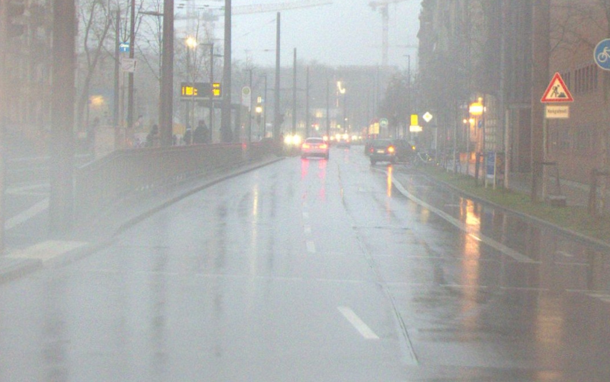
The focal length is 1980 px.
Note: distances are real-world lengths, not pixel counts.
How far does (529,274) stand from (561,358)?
219 cm

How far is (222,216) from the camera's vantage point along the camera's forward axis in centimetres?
1785

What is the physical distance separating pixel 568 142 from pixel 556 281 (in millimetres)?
3453

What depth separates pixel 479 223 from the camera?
1947 inches

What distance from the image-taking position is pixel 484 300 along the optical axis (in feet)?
162

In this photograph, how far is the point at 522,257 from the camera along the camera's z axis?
49.5 metres

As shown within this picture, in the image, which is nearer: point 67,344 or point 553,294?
point 67,344

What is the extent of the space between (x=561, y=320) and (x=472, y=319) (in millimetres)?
2192

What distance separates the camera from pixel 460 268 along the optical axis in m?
49.5

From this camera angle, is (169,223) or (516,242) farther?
(516,242)

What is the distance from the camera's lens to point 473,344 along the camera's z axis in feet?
162

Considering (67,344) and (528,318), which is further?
(528,318)

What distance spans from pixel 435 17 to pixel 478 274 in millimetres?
6465

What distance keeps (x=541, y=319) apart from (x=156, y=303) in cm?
3233

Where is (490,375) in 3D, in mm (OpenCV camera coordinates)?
(4598, 4525, 49143)

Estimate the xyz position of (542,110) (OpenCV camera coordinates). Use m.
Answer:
(5.90, -1.99, 49.27)

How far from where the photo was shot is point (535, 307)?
4940 centimetres

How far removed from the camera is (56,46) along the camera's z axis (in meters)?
17.7

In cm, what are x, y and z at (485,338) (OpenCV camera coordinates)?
(447, 364, 4931)

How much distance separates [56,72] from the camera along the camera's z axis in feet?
58.2

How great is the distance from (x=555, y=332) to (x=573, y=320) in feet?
1.76
